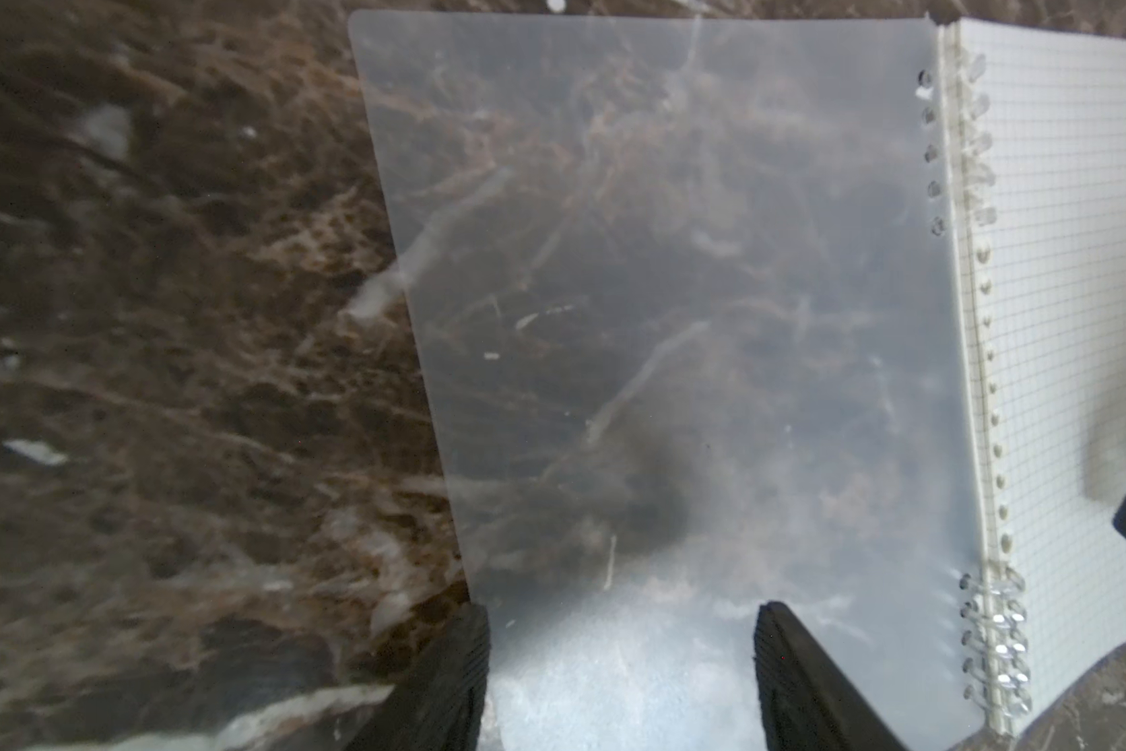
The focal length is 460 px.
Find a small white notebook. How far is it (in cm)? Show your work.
Position in the image: (1075, 217)
Edge pixels: (1067, 34), (1096, 660)
Size in the image = √((1096 - 1067)² + (660 - 34)²) = 627 px
True size ≈ 22.1 cm
Depth = focal length × true size / size in the image = 460 × 22.1 / 627 = 16.2 cm
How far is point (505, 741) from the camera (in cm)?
10.2
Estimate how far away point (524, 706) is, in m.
0.103
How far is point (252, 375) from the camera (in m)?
0.083
